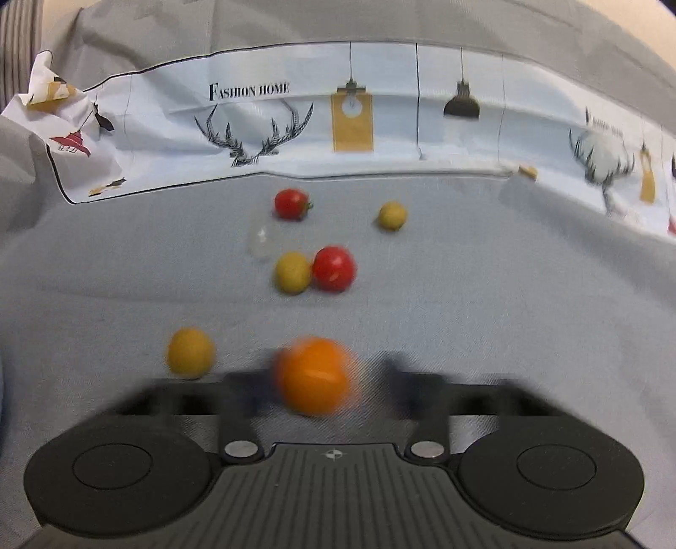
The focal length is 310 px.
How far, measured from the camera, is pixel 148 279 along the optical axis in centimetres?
22.0

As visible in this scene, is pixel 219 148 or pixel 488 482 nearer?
pixel 488 482

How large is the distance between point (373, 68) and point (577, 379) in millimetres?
445

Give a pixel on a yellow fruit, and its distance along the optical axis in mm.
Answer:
(293,272), 208 mm

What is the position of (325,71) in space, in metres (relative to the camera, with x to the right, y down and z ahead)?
(-0.014, -0.307, 0.384)

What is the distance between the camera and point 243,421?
6.8 centimetres

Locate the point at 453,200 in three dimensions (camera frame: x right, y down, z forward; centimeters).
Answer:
(12.9, -9.1, 32.1)

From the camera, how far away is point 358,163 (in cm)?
40.7

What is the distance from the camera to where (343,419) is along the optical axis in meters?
0.13

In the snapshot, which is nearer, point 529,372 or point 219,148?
point 529,372

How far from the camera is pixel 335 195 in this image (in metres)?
0.33

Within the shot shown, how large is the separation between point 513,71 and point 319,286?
448 millimetres

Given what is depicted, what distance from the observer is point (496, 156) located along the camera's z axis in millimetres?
422

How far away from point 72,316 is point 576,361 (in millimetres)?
363

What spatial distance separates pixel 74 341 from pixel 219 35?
1.519 feet

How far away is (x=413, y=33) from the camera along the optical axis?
34.2 cm

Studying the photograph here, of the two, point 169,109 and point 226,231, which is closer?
point 226,231

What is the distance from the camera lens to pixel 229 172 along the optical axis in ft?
1.28

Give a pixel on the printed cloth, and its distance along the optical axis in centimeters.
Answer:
(296, 122), 42.4 centimeters

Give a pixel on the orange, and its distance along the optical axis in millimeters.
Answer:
(315,376), 119 millimeters
